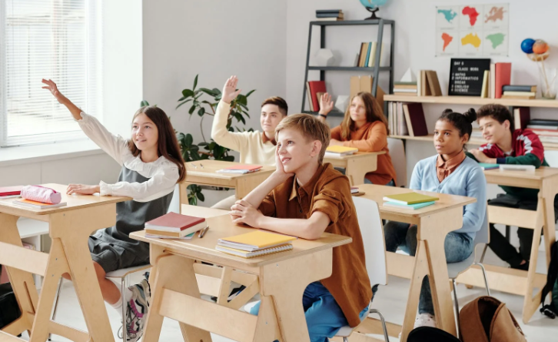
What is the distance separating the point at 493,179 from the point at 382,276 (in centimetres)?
127

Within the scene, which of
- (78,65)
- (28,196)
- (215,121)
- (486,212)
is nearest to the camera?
(28,196)

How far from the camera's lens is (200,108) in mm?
4930

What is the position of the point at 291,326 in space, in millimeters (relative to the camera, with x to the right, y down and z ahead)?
(37, 453, 1940)

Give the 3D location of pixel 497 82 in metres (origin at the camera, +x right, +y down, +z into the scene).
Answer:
(1.59, -0.64, 4.84)

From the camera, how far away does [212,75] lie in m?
5.36

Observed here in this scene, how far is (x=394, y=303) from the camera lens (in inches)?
140

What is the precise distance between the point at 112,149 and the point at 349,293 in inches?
59.0

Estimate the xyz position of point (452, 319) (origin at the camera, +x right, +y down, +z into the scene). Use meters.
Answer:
(0.71, 0.61, 2.73)

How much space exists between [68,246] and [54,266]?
9cm

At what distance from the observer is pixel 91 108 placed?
4875mm

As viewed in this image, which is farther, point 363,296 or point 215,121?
point 215,121

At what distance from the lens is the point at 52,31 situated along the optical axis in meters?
4.59

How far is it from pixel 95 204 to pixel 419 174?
62.0 inches

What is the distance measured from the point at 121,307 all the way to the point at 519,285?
2064mm

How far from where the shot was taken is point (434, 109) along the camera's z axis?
211 inches

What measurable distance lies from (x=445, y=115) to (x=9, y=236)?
2051mm

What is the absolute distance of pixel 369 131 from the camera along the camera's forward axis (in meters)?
4.59

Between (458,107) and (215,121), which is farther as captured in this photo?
(458,107)

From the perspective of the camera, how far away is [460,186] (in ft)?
9.96

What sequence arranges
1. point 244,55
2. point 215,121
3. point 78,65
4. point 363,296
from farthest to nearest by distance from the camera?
1. point 244,55
2. point 78,65
3. point 215,121
4. point 363,296

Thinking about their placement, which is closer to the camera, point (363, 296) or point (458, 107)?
point (363, 296)

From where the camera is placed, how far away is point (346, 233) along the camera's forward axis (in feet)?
7.19
